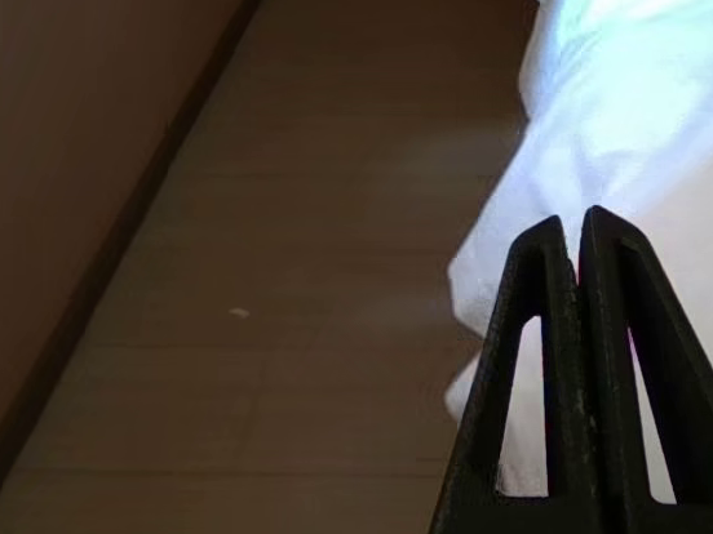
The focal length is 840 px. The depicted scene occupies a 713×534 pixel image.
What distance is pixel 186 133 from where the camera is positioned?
1562 mm

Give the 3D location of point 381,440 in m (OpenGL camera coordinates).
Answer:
(0.033, -0.207, -1.008)

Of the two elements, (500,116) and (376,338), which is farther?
(500,116)

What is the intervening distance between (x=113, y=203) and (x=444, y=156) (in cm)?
52.6

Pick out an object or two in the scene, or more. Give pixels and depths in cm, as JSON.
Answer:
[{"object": "floor", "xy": [292, 320], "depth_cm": 117.9}]

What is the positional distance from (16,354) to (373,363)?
1.411ft

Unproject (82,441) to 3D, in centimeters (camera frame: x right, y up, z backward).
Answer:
(-32.2, -21.0, -106.9)

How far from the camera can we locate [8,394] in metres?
1.082

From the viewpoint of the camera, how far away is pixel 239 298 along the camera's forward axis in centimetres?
122.3

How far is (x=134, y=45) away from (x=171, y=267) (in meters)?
0.376

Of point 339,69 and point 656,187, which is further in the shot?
point 339,69

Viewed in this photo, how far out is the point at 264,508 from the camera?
962 millimetres

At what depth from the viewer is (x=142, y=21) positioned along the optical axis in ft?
4.671

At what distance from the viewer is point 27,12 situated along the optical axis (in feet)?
3.673

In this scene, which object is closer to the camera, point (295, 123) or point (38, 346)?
point (38, 346)

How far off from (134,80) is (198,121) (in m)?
0.201

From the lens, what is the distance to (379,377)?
108.2cm

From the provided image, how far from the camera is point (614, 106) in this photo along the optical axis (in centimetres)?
49.7
